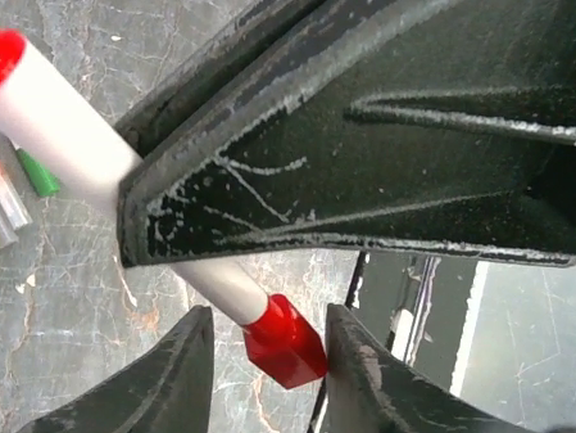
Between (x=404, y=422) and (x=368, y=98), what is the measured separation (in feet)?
0.143

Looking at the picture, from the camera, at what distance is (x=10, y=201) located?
303mm

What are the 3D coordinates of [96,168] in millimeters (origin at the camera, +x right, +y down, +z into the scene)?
(-25, -6, 71)

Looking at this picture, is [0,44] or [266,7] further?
[266,7]

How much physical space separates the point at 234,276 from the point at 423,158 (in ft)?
0.129

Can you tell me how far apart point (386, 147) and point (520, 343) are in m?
0.481

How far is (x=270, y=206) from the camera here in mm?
83

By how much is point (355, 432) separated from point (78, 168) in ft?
0.184

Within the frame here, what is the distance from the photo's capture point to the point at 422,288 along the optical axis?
45.4 centimetres

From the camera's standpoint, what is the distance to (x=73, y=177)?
7.1 centimetres

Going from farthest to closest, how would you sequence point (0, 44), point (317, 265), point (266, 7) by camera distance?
point (317, 265), point (266, 7), point (0, 44)

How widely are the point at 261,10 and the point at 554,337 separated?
21.19 inches

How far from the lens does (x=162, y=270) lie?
1.148 ft

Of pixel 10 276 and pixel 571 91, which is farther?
pixel 10 276

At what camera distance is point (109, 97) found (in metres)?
0.351

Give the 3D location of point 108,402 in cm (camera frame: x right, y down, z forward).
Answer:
(-2.7, 2.8, 8.2)

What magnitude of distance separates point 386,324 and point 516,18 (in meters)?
0.376

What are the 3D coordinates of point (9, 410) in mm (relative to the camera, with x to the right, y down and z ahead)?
(-153, 107, 295)

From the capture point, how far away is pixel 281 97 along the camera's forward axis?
7.0 centimetres

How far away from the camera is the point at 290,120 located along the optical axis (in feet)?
0.242

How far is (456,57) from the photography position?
0.078 m

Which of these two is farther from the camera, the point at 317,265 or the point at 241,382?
the point at 317,265

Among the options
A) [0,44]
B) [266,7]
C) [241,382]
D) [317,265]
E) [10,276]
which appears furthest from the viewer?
[317,265]
